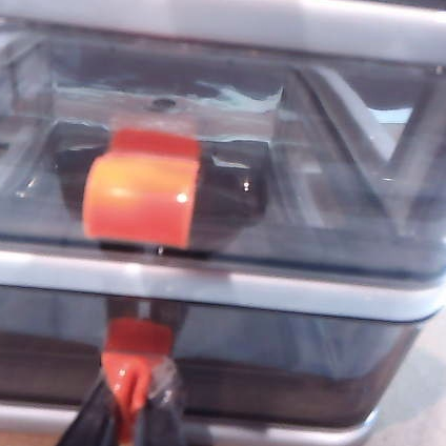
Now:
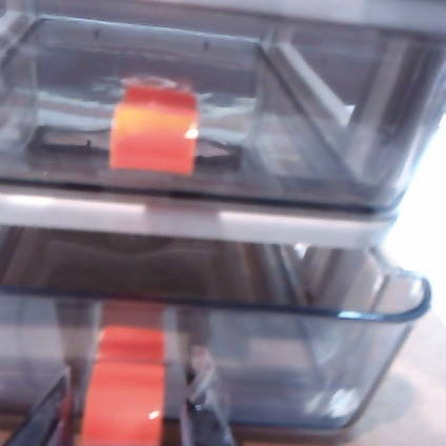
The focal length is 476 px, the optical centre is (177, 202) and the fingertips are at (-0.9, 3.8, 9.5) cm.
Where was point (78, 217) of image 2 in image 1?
[62, 275]
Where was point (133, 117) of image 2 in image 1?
[114, 174]
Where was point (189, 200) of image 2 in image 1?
[195, 260]
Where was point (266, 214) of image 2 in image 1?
[286, 279]
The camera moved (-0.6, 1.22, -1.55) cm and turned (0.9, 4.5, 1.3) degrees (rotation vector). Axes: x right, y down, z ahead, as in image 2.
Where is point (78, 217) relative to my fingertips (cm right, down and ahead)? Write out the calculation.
Match in image 1: (62, 275)
Lens distortion: small
Corrected for the turn = (62, 275) rotated by (-0.9, -4.5, -1.3) degrees = (23, 287)
Shift in y = 287 − 217 = 70 px
Pixels from centre = 287 − 202 = 85 px
Depth = (focal length × move down − pixels from centre × move ahead) / shift = (476 × 1.22 − 85 × (-1.55)) / 70 = (580.72 − (-131.75)) / 70 = 712.47 / 70 = 10.2 cm
Right of the camera = (x − centre x) × depth / focal length = (78 − 177) × 10.2 / 476 = -2.1 cm
Down from the camera = (y − centre y) × depth / focal length = (217 − 202) × 10.2 / 476 = 0.3 cm
Offset = (right, down, depth) − fingertips = (-2.1, 0.3, 10.2) − (-0.9, 3.8, 9.5) = (-1.2, -3.5, 0.7) cm
Would closing now pinch that exact spot? no
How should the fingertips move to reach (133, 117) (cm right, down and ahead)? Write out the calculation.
Match in image 1: (114, 174)
Lens distortion: small
Corrected for the turn = (114, 174) rotated by (-0.9, -4.5, -1.3) degrees = (75, 183)
Shift in y = 183 − 117 = 66 px
Pixels from centre = 183 − 202 = -19 px
Depth = (focal length × move down − pixels from centre × move ahead) / shift = (476 × 1.22 − (-19) × (-1.55)) / 66 = (580.72 − 29.45) / 66 = 551.27 / 66 = 8.4 cm
Right of the camera = (x − centre x) × depth / focal length = (133 − 177) × 8.4 / 476 = -0.8 cm
Down from the camera = (y − centre y) × depth / focal length = (117 − 202) × 8.4 / 476 = -1.5 cm
Offset = (right, down, depth) − fingertips = (-0.8, -1.5, 8.4) − (-0.9, 3.8, 9.5) = (0.1, -5.3, -1.1) cm
Would closing now pinch that exact spot? no
